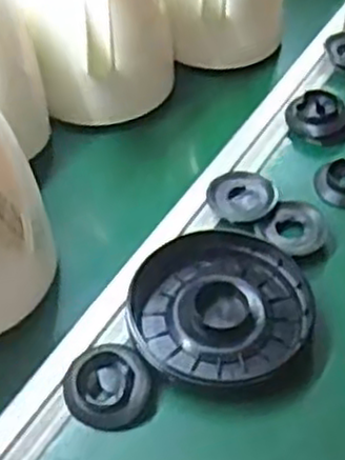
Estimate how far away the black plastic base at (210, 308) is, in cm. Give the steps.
Opposite edges: (126, 308), (315, 308)
True size: about 15.0 cm
Size in pixels = 315 - 126 = 189 px
Focal length: about 770 px
Depth = focal length * true size / size in pixels = 770 * 15.0 / 189 = 61.1 cm
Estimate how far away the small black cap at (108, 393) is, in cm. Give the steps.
Opposite edges: (62, 388), (153, 387)
True size: about 6.6 cm
Size in pixels = sqrt((153 - 62)^2 + (388 - 387)^2) = 91 px
Depth = focal length * true size / size in pixels = 770 * 6.6 / 91 = 55.8 cm
